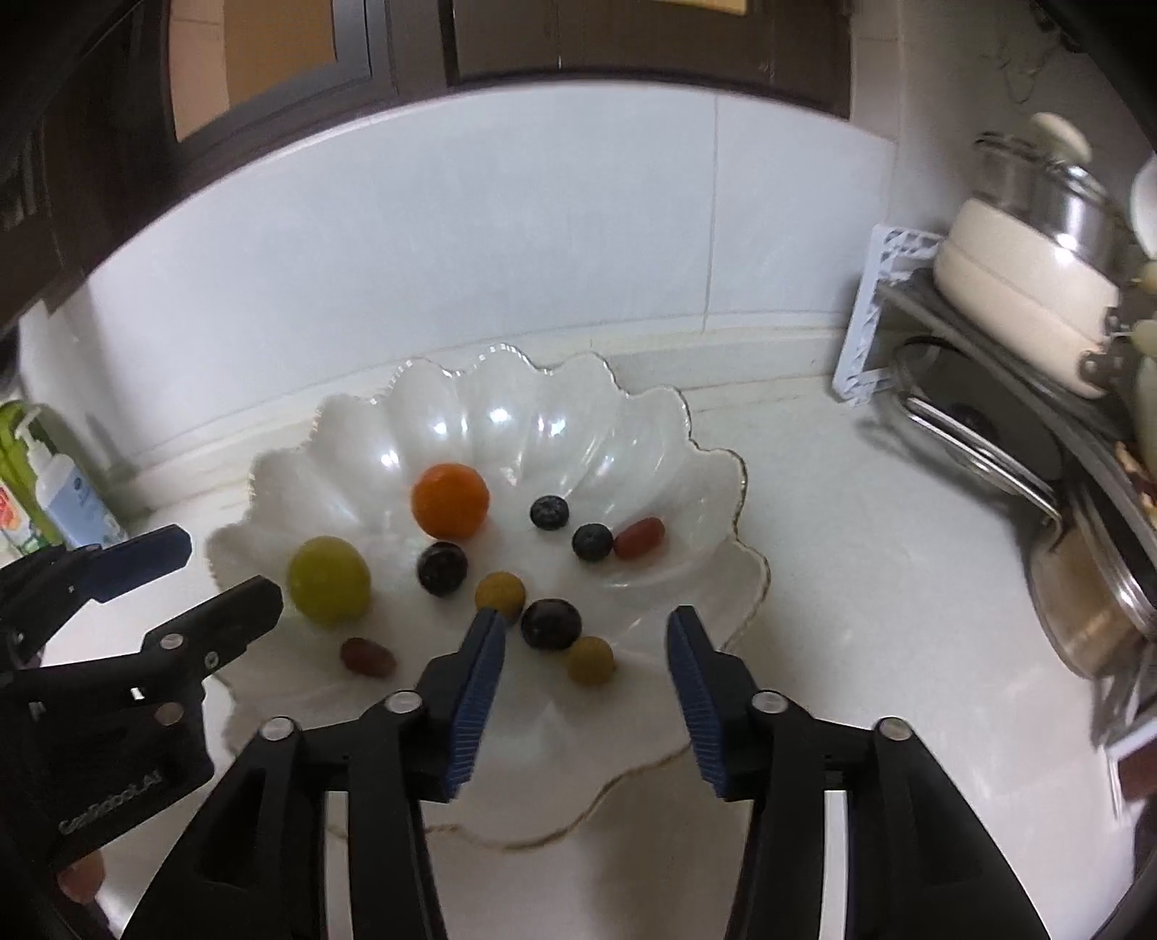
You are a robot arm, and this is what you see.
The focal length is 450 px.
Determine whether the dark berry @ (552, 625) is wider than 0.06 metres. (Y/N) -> N
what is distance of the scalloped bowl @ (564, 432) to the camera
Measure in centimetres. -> 27.8 centimetres
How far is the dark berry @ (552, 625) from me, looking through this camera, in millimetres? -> 194 millimetres
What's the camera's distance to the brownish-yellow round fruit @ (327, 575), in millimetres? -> 197 millimetres
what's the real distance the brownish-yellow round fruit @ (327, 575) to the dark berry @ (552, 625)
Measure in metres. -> 0.117 metres
